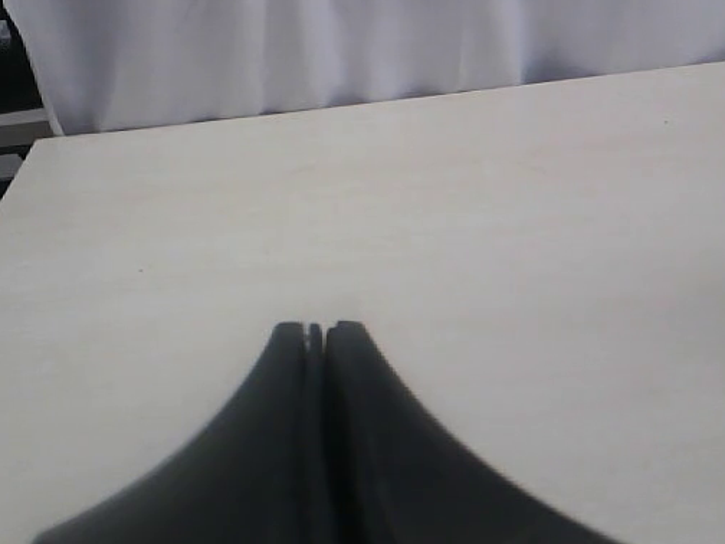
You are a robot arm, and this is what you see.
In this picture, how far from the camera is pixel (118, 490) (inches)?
Approx. 13.7 inches.
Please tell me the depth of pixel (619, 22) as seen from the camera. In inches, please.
Approx. 26.7 inches.
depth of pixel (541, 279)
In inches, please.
Approx. 17.8 inches.
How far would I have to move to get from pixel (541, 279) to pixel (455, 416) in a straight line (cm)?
Approx. 12.4 centimetres.
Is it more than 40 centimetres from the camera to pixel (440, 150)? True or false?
True.
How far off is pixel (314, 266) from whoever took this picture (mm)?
Approx. 479 millimetres.
